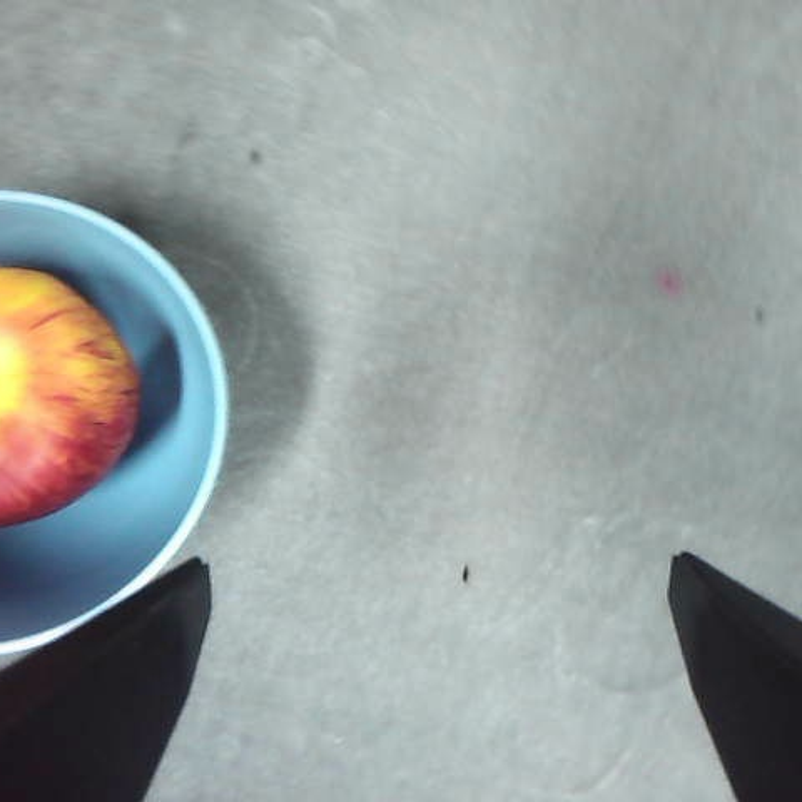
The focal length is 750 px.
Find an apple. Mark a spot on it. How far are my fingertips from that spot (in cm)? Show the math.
Where the fingertips would meet: at (447, 579), depth ≈ 12.3 cm
Apple: at (17, 380), depth ≈ 18.9 cm
Ahead = object depth - fingertip depth = 18.9 - 12.3 = 6.6 cm
Right of the fingertips ≈ -10.6 cm
Down from the fingertips ≈ -3.4 cm
Distance = √(ahead² + right² + down²) = √(6.6² + (-10.6)² + (-3.4)²) = 12.9 cm
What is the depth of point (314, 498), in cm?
25.8
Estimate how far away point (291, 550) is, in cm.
25.5
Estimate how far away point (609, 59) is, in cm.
29.4
